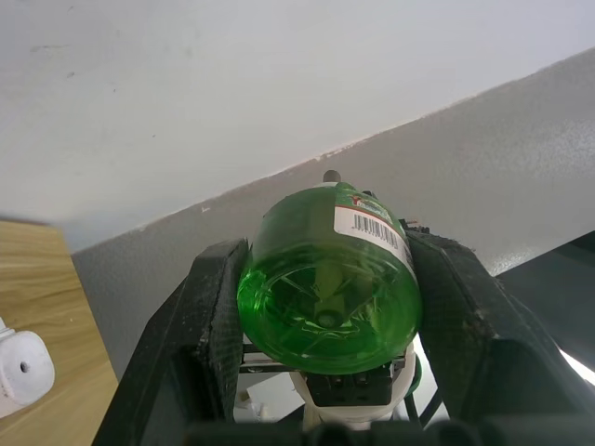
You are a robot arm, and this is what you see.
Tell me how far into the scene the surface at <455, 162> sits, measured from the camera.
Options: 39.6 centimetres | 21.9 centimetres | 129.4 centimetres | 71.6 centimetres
71.6 centimetres
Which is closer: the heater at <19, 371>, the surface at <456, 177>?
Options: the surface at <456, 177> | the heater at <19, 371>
the heater at <19, 371>
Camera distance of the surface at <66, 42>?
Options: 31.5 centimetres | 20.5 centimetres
20.5 centimetres
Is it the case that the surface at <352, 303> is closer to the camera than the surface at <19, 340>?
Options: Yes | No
Yes
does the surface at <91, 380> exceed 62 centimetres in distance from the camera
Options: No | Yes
No
